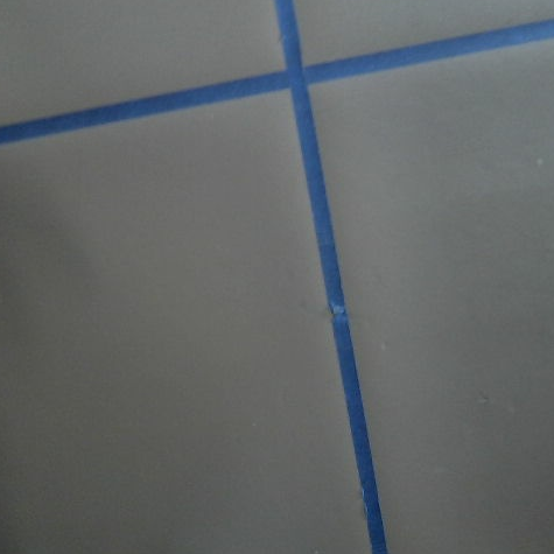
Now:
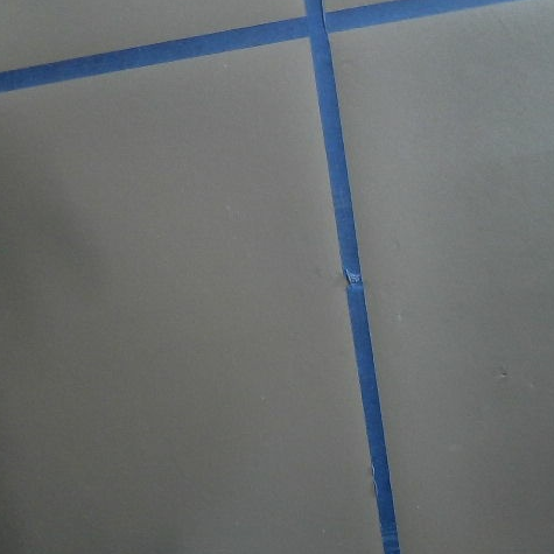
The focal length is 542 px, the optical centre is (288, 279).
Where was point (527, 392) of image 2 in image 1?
[507, 416]
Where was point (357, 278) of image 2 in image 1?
[342, 310]
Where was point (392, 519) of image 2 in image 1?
[382, 541]
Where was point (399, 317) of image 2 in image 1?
[382, 347]
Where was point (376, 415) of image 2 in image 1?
[363, 441]
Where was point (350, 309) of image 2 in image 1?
[336, 340]
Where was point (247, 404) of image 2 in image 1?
[240, 432]
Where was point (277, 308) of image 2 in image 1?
[266, 341]
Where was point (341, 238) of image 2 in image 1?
[325, 274]
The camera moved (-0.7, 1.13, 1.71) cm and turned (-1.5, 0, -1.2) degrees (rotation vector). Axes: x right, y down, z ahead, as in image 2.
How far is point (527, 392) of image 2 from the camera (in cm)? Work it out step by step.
Same point in image 1: (507, 416)
Lens distortion: small
Corrected for the turn = (507, 416) rotated by (1.5, 0, 1.2) degrees = (503, 406)
Disparity in x = 503 − 527 = -24 px
Pixels from centre = 503 − 288 = 215 px
Depth = (focal length × move right − pixels from centre × move ahead) ÷ disparity = (542 × (-0.7) − 215 × 1.71) ÷ (-24) = (-379.4 − 367.65) ÷ (-24) = -747.05 ÷ (-24) = 31.1 cm
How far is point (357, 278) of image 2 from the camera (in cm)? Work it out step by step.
Same point in image 1: (342, 310)
Lens distortion: small
Corrected for the turn = (342, 310) rotated by (1.5, 0, 1.2) degrees = (341, 297)
Disparity in y = 297 − 278 = 19 px
Pixels from centre = 297 − 279 = 18 px
Depth = (focal length × move down − pixels from centre × move ahead) ÷ disparity = (542 × 1.13 − 18 × 1.71) ÷ 19 = (612.46 − 30.78) ÷ 19 = 581.68 ÷ 19 = 30.6 cm
